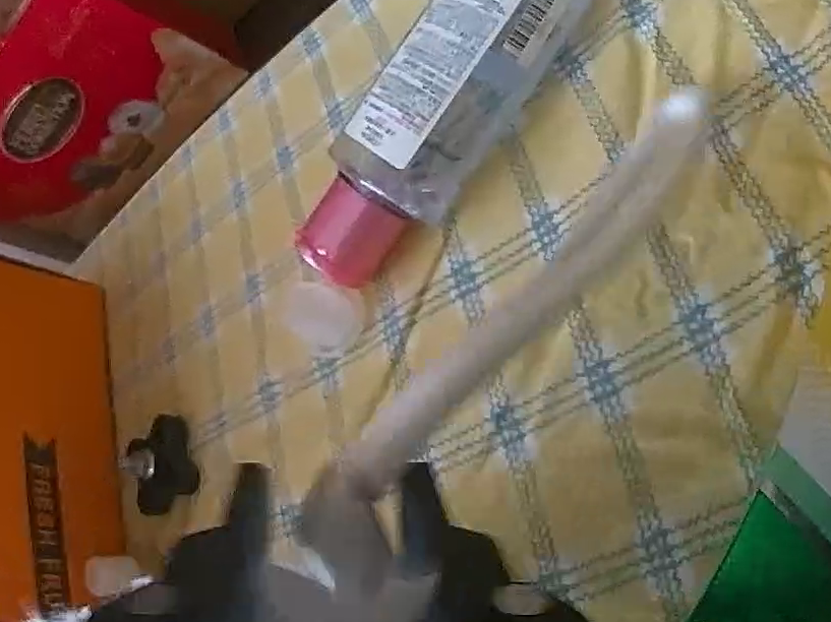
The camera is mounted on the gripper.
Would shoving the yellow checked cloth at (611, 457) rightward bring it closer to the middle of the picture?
No
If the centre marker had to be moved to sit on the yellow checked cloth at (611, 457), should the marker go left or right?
Right
